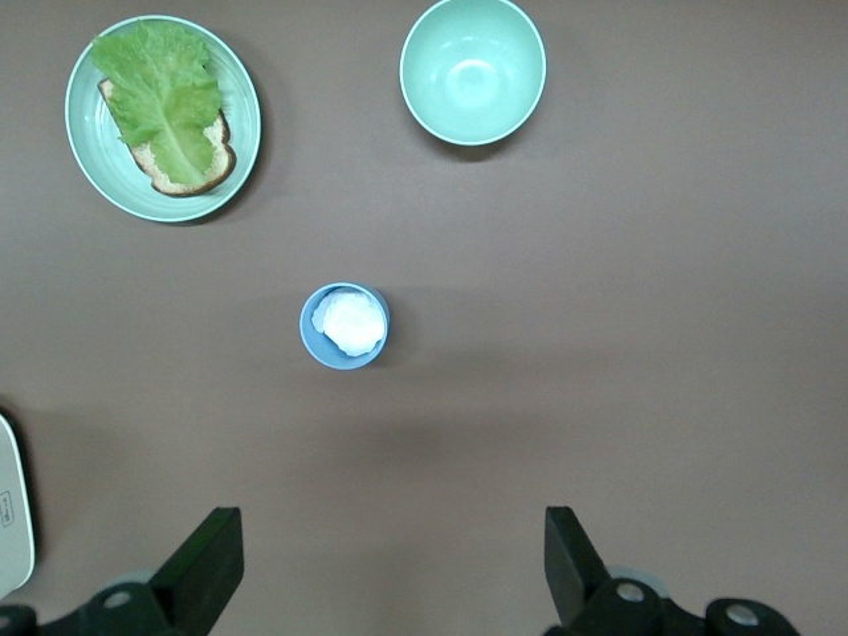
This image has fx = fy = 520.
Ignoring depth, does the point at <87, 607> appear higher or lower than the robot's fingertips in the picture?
Lower
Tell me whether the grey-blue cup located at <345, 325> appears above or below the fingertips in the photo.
Above
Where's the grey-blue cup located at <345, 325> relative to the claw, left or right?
Left
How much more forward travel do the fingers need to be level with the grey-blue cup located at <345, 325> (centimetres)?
About 36.7 cm
